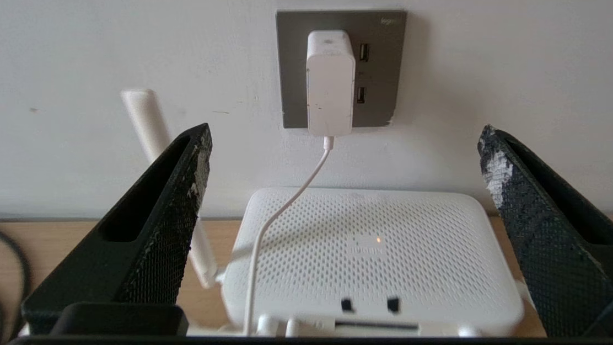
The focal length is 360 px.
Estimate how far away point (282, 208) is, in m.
0.287
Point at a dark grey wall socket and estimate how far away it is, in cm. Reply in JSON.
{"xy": [375, 28], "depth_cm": 22.5}
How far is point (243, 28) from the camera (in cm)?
23.2
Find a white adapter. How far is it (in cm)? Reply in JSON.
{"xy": [328, 58], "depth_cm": 19.4}
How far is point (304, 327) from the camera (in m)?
0.230
